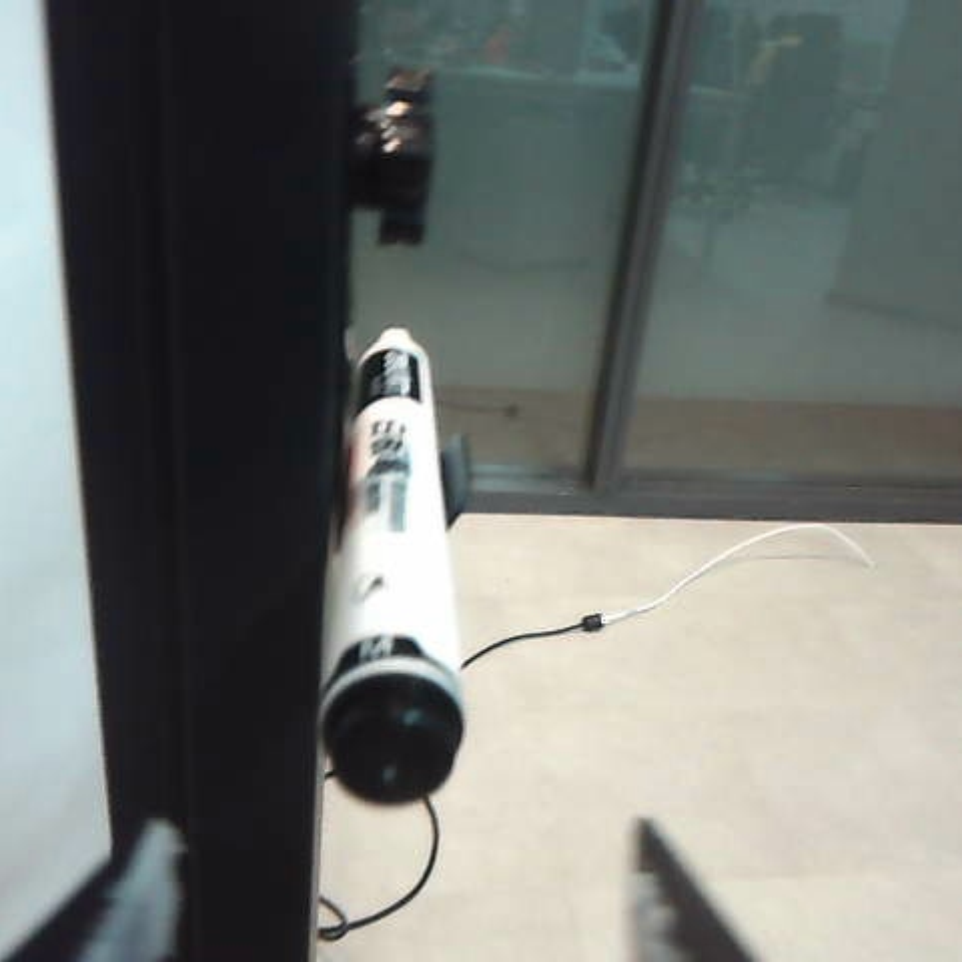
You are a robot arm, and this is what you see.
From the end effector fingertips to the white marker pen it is 3cm.
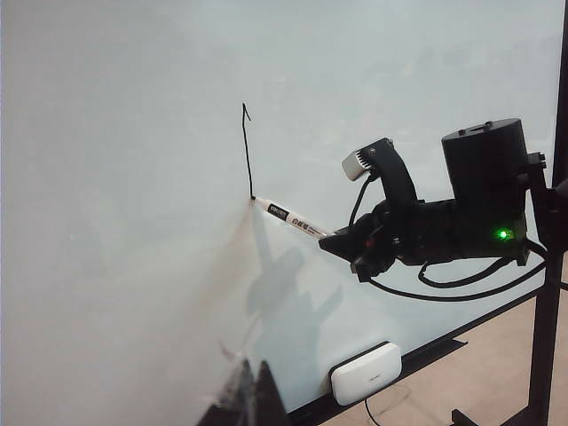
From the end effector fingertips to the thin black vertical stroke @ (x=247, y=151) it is 42cm.
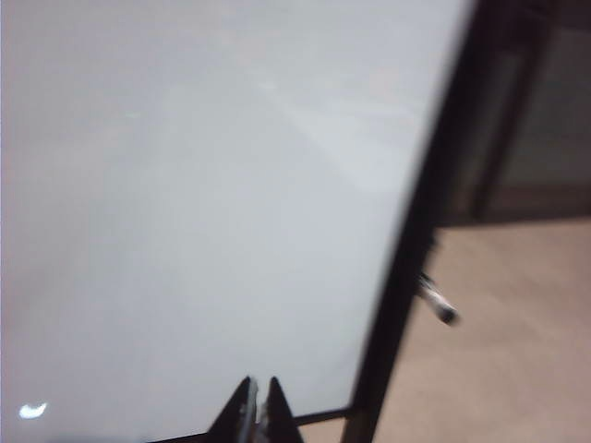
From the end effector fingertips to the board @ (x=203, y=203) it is 24cm.
